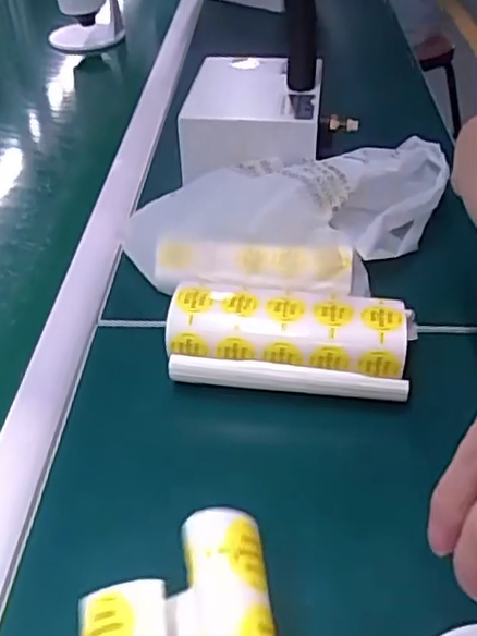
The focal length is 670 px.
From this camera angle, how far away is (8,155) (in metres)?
1.639

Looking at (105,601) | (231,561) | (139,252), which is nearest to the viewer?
(231,561)

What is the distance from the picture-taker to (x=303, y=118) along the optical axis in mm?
600

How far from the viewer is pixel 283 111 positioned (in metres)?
0.601

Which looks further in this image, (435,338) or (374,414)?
(435,338)

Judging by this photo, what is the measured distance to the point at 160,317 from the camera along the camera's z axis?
0.557 meters

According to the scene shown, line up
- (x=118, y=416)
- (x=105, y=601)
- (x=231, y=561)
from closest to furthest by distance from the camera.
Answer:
(x=231, y=561)
(x=105, y=601)
(x=118, y=416)

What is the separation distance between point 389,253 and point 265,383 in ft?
0.568

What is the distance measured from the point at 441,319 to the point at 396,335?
105 millimetres

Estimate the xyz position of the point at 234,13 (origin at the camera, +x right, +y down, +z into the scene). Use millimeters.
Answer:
(-7, -525, 1124)

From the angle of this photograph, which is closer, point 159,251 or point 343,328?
point 343,328

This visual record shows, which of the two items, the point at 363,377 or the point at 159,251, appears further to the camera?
the point at 159,251

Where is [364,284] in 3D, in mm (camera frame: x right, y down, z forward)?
(104, -28, 559)

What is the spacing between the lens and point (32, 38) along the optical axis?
1545 millimetres

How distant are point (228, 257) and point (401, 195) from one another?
0.166m

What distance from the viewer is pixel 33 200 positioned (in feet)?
2.248

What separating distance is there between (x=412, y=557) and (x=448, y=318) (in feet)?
0.669

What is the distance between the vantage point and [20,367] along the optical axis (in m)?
0.523

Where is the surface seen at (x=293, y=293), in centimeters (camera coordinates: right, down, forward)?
(3.9, -1.8, 48.0)

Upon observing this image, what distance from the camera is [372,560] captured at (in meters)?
0.409

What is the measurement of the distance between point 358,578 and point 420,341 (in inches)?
7.38

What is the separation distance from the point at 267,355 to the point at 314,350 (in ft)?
0.105

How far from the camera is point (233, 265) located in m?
0.548
